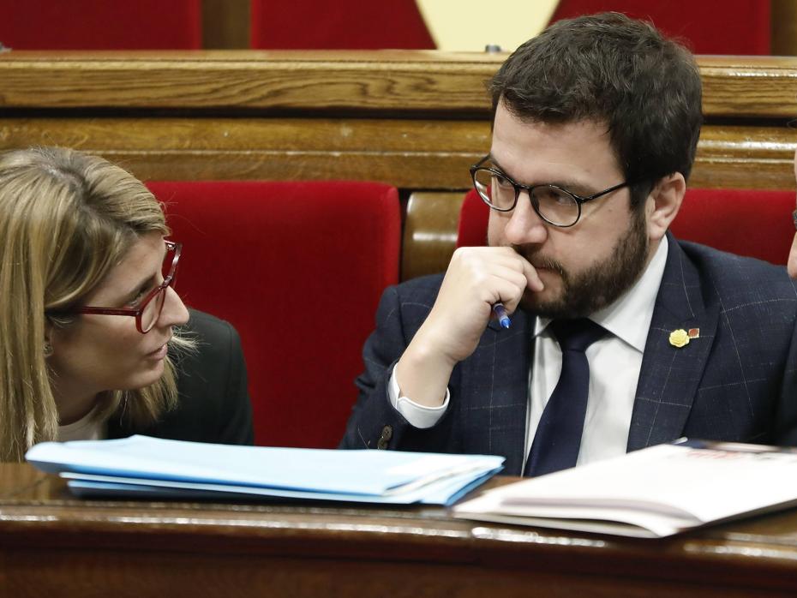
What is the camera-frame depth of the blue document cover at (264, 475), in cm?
347.3
